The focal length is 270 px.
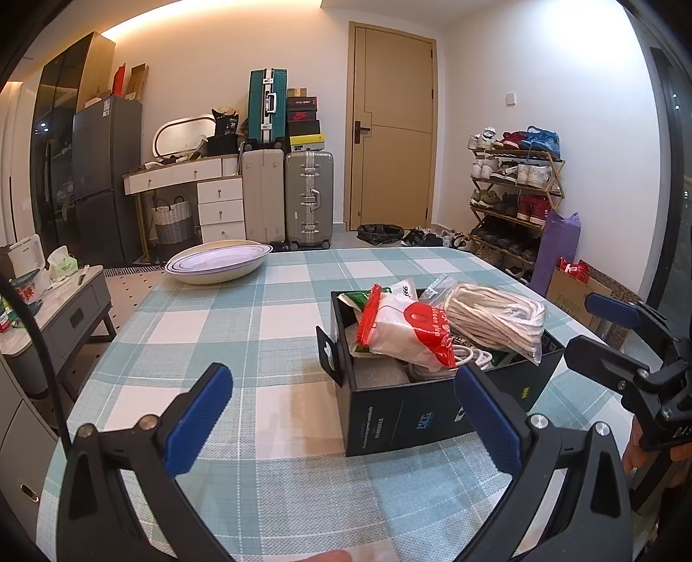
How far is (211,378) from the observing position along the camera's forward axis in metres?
0.090

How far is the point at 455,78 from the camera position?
1.792 m

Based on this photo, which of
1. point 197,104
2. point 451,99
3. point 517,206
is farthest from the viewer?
point 451,99

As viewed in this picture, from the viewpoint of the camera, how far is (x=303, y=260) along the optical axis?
0.520 m

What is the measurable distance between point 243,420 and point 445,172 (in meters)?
2.708

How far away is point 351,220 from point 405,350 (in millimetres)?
2438

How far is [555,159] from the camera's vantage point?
3.340 ft

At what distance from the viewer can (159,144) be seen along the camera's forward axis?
1675mm

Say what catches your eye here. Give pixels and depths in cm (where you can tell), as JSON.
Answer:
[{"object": "black cardboard box", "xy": [402, 415], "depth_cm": 14.6}, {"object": "checked tablecloth", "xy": [208, 311], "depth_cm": 33.0}, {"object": "shallow oval dish", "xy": [219, 262]}]

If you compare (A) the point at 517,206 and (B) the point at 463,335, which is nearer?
(B) the point at 463,335

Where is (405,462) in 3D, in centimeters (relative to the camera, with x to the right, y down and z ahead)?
(4.4, 12.5, 15.7)

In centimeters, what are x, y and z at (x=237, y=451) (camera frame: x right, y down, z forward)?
(-7.9, 12.1, 15.7)

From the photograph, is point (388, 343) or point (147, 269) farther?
point (147, 269)

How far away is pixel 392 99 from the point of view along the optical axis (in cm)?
201.4

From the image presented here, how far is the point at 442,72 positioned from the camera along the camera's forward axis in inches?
74.78

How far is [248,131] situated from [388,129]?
1.297m

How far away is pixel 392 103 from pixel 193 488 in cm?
273.2

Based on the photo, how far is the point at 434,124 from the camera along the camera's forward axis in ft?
7.159
